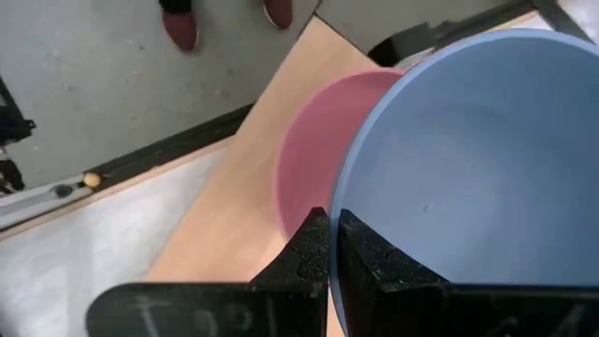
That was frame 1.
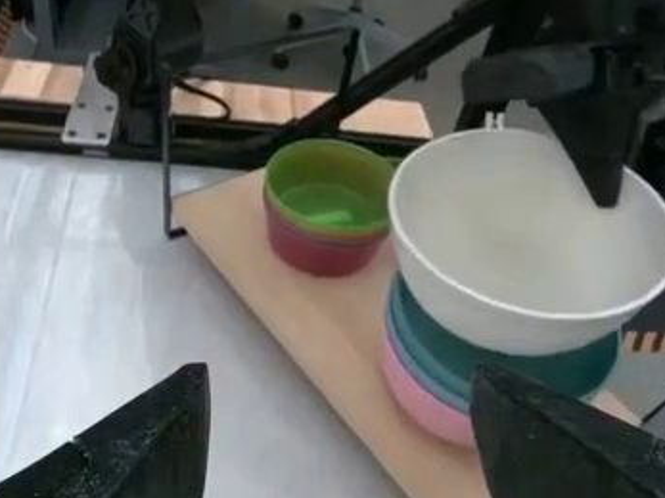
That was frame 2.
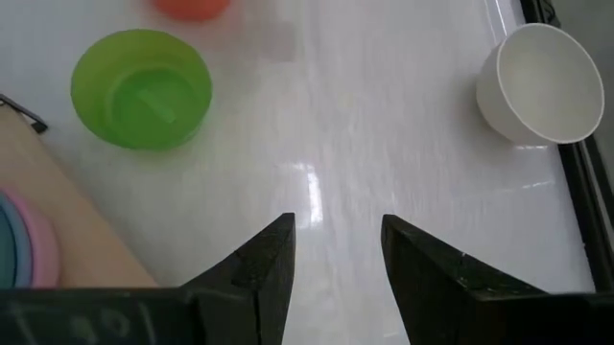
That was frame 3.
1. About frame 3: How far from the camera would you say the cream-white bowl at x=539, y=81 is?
approx. 41.0 cm
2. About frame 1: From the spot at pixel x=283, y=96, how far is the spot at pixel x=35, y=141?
approx. 103.1 cm
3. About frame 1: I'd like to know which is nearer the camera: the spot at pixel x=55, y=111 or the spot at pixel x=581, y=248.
the spot at pixel x=581, y=248
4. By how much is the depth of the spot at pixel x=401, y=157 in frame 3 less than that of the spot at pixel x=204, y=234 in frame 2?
20.0 cm
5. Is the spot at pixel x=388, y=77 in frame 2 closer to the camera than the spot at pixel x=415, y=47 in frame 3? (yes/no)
no
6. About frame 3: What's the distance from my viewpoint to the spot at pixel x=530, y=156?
approx. 41.2 cm
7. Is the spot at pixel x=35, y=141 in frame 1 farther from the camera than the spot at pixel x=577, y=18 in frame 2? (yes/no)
yes
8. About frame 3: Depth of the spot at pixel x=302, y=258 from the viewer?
approx. 32.3 cm
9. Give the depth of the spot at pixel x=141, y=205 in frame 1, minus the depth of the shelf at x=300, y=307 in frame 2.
-26.2 cm
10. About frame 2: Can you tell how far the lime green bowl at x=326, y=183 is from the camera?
approx. 58.6 cm
